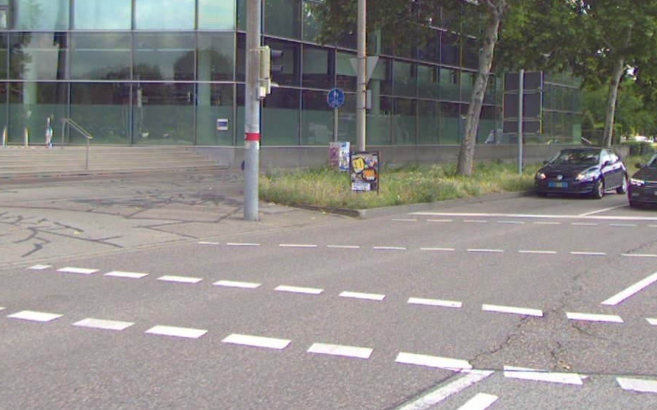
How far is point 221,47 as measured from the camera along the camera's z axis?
94.4 feet

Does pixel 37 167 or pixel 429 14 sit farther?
pixel 429 14

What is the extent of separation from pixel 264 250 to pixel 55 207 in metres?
5.15

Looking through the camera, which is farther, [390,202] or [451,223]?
[390,202]

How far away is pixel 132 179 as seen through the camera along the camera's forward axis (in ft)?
65.1

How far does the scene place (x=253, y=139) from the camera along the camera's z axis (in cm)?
2938

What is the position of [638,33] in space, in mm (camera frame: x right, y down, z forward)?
(14968, -8124, 36956)

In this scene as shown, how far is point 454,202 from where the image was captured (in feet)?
59.1

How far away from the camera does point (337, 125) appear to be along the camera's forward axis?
72987mm

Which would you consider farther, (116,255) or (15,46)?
(15,46)

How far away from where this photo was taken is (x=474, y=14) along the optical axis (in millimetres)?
27556

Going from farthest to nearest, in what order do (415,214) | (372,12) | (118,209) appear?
(372,12)
(415,214)
(118,209)

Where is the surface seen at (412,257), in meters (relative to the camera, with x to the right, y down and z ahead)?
(1.07, 0.64, 9.85)

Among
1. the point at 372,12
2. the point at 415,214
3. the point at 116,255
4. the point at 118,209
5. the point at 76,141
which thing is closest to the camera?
the point at 116,255

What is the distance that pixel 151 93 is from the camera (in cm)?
5298

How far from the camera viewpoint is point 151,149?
26.0 metres

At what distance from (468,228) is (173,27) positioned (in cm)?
1931

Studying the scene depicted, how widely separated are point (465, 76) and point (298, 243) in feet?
171

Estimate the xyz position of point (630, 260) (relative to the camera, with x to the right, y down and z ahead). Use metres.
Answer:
(3.96, 0.67, 10.31)

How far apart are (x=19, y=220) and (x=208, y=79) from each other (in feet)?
59.5

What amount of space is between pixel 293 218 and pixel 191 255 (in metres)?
4.35

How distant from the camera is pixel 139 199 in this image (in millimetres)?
15154

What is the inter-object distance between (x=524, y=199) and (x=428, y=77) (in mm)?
41761
